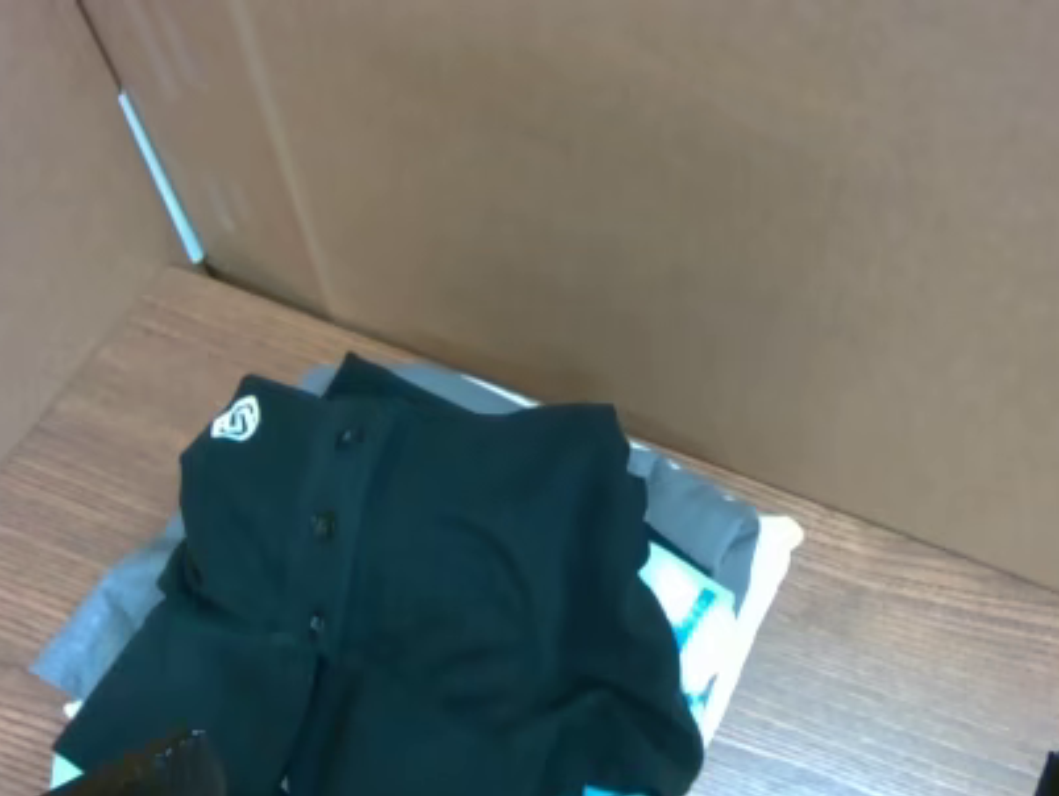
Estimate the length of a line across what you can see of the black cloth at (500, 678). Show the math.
Physical span ~ 22.4 cm
Edge pixels: (157, 611), (689, 716)
Span in pixels = sqrt((689 - 157)**2 + (716 - 611)**2) = 542 px
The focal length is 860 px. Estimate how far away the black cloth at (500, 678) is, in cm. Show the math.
Depth = focal length * physical span / span in pixels = 860 * 22.4 / 542 = 35.5 cm
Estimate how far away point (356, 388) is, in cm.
41.4
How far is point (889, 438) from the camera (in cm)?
47.3
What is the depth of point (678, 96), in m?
0.330
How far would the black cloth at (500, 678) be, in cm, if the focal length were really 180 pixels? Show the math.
Depth = focal length * physical span / span in pixels = 180 * 22.4 / 542 = 7.4 cm
